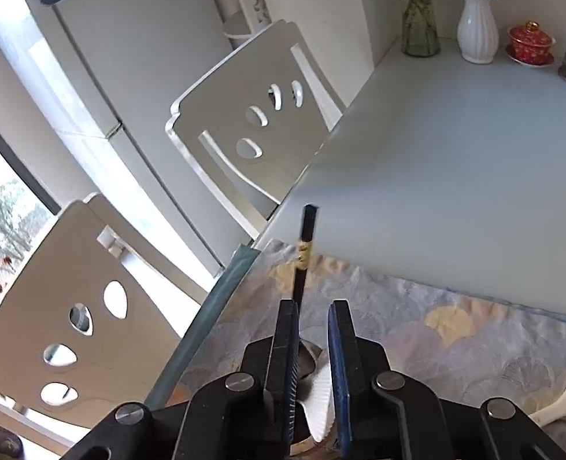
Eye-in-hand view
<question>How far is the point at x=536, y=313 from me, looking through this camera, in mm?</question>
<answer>315 mm.</answer>
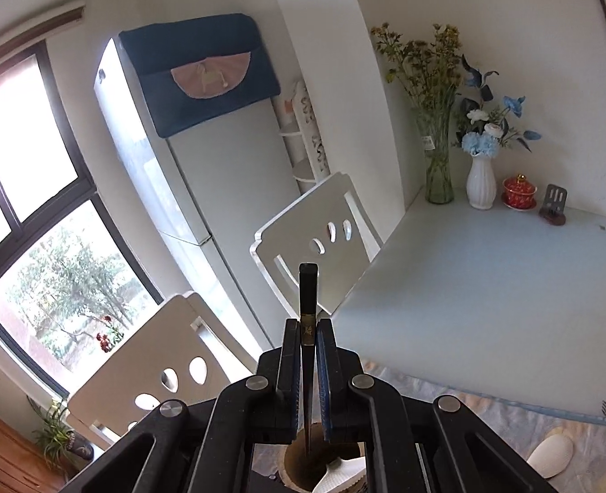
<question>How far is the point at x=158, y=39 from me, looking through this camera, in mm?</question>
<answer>627 mm.</answer>
